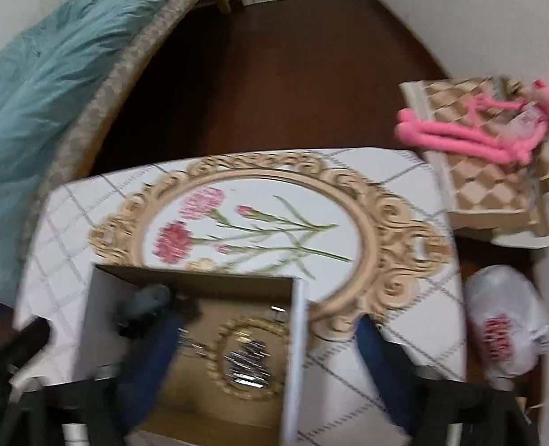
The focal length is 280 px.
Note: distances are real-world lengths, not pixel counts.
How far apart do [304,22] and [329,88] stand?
0.757 meters

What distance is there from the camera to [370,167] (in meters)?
0.274

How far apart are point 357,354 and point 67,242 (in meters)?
0.376

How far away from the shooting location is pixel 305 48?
3.857 feet

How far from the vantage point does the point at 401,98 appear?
936 mm

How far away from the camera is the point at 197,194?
0.956 feet

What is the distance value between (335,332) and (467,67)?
42.36 inches

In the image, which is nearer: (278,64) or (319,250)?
(319,250)

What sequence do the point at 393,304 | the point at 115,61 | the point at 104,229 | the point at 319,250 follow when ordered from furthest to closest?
1. the point at 115,61
2. the point at 104,229
3. the point at 319,250
4. the point at 393,304

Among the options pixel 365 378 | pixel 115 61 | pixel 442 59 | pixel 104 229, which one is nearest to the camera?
pixel 365 378

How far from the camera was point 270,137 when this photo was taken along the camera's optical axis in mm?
921

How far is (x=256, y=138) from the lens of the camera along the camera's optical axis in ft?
3.051

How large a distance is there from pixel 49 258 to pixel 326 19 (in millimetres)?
1795

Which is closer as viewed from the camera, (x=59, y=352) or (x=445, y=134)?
(x=59, y=352)

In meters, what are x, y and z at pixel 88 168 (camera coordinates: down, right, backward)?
(-0.132, -0.420, -0.516)

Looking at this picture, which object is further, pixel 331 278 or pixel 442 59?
pixel 442 59

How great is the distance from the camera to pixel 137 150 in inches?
39.91

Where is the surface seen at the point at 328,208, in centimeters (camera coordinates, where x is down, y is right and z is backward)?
(-1.4, 5.1, -26.0)

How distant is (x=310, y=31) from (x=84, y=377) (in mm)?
1677

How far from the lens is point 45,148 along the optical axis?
0.359 meters

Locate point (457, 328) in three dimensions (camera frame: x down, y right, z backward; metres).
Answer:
(0.089, 0.163, -0.190)

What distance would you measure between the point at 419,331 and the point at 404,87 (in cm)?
74.1

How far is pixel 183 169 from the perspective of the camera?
312 mm
